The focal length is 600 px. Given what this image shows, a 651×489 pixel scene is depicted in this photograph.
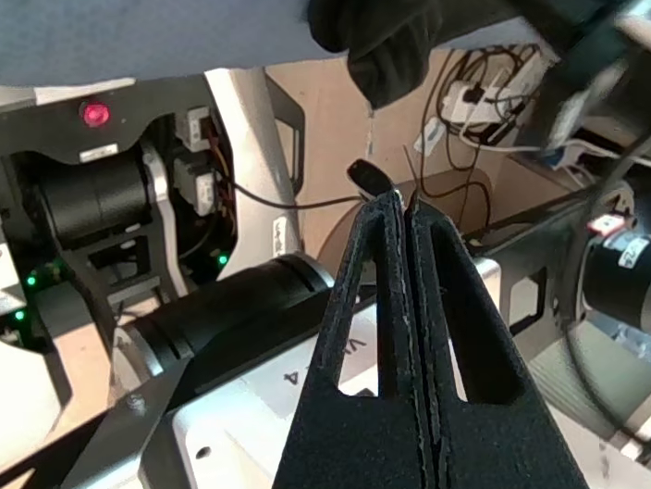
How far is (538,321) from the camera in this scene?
0.57m

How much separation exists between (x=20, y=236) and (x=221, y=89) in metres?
0.29

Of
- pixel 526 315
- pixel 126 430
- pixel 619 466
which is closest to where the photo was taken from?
pixel 619 466

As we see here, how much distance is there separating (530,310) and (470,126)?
95.1 centimetres

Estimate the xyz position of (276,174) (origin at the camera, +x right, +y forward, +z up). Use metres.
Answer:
(-0.064, 0.841, 0.097)

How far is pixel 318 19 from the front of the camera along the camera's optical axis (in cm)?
33.8

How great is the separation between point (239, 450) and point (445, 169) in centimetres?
122.7

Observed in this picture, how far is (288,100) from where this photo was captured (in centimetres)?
81.3

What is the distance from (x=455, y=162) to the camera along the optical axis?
4.963 feet

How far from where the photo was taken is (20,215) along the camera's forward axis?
72.3cm

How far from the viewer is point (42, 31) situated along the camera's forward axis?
276 millimetres

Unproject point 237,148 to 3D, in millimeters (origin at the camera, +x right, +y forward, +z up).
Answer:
(-111, 783, 124)

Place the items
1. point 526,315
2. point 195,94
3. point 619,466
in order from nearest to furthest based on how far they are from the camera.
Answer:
point 619,466 → point 526,315 → point 195,94

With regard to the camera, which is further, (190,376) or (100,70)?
(190,376)

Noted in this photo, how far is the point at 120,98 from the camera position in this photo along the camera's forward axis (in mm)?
649

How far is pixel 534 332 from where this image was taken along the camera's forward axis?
0.57 m

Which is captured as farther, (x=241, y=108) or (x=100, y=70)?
(x=241, y=108)

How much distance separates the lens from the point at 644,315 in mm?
519

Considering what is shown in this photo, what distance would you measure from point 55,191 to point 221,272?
27.1 centimetres

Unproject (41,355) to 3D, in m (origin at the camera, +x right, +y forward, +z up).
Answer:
(-0.346, 0.758, -0.135)

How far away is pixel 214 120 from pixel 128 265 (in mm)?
219

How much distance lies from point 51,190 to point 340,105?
0.61 m
